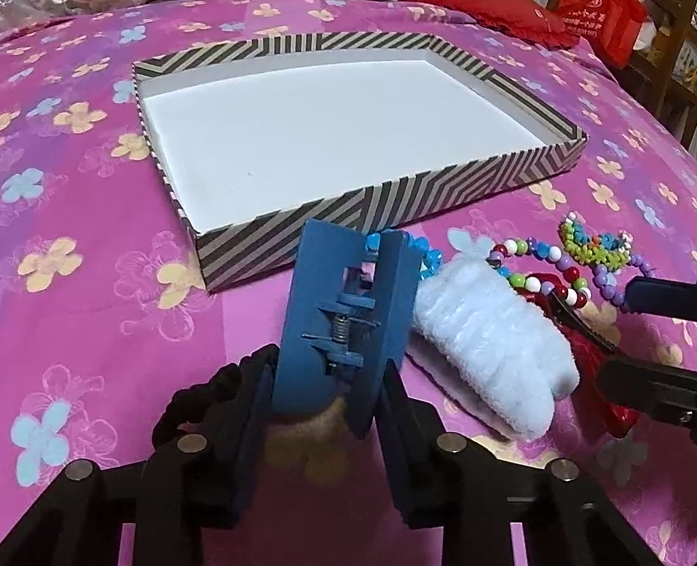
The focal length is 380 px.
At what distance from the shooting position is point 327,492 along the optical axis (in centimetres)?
13.0

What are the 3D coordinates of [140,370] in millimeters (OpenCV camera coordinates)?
(-88, 38, 144)

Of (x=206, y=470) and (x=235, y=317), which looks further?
(x=235, y=317)

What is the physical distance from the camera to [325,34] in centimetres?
31.2

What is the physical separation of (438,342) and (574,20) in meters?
1.419

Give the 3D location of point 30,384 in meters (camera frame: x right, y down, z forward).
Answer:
(-0.144, 0.048, 0.126)

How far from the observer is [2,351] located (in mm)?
129

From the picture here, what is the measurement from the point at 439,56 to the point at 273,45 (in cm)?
19.4

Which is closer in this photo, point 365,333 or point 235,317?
point 365,333

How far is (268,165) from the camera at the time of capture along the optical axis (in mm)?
230

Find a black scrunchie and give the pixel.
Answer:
(205, 403)

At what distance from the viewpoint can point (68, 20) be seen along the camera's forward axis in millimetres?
437

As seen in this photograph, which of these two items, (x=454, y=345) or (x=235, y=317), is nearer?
(x=454, y=345)

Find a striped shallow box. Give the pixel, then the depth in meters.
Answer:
(386, 210), 0.190 meters

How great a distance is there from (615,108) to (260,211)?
644 millimetres

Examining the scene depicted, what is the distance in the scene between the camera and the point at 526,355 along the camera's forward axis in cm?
13.7

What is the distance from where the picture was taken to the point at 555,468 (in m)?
0.068

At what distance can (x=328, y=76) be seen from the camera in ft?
1.052

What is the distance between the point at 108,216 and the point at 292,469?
17.2 cm
